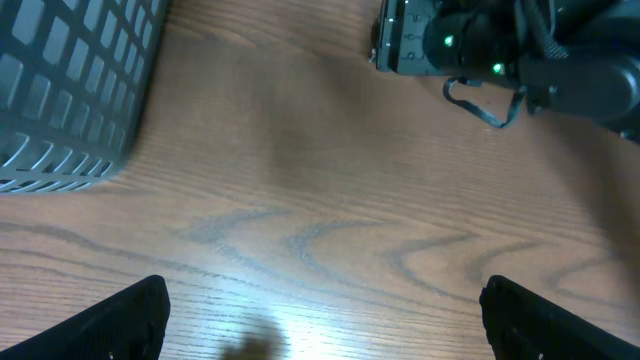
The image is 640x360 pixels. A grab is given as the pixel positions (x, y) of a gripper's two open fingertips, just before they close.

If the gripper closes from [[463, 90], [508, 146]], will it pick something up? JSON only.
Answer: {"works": true}

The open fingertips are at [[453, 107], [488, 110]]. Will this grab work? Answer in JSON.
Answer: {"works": false, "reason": "slips"}

